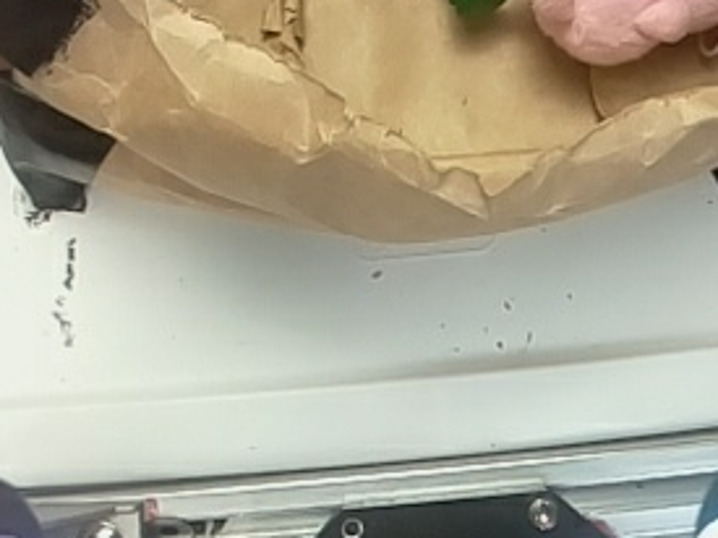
[request] Give me the range from the camera to point x=116, y=487. Report lengths in millimeters.
[reply] 271 mm or so.
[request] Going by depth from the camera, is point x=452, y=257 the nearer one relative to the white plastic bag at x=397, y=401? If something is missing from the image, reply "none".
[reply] none
[request] How far does the camera sit from point x=426, y=353 in millimeters?
[reply] 273 mm, roughly.
